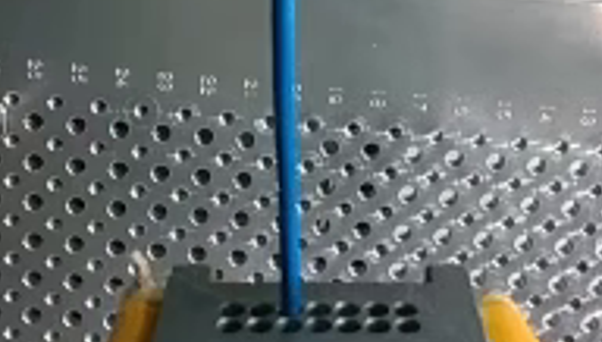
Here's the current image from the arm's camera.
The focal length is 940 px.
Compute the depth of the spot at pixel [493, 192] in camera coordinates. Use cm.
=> 45.6
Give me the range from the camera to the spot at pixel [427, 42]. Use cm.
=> 43.5
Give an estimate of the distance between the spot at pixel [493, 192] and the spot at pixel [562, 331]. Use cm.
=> 8.3
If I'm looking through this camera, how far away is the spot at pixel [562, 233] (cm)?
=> 46.2
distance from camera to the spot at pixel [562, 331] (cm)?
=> 47.7
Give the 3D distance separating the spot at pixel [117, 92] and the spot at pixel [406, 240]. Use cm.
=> 15.6
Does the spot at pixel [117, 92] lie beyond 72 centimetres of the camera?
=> Nope
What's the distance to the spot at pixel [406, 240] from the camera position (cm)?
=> 46.3
